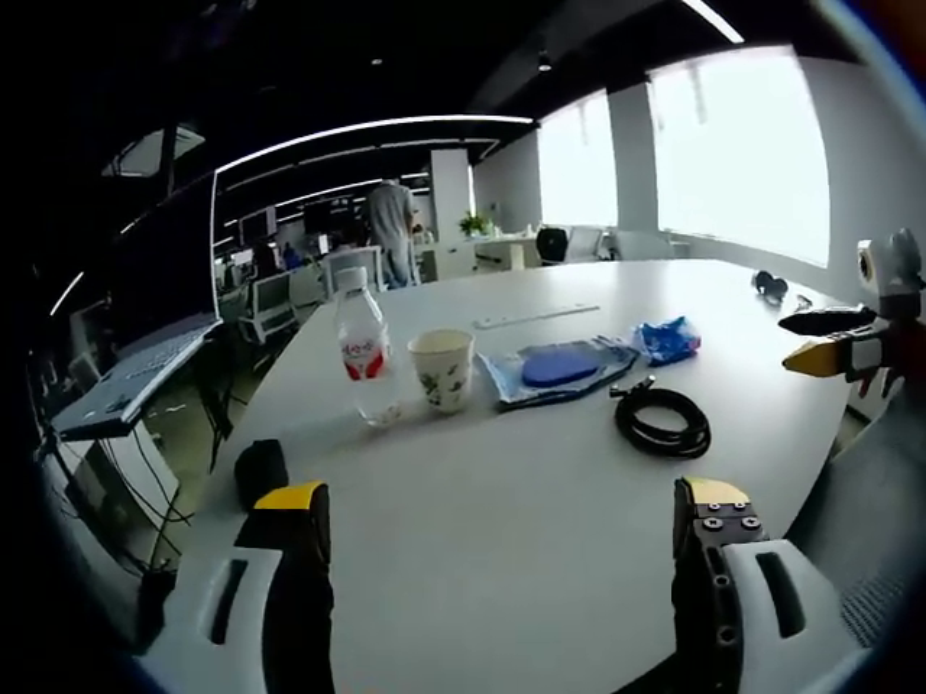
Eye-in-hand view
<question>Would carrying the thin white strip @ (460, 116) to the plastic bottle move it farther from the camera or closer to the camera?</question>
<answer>closer</answer>
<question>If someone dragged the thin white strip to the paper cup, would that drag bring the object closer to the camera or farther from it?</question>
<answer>closer</answer>
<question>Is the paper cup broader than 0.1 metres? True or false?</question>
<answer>false</answer>
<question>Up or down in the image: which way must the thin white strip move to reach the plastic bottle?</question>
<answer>down</answer>
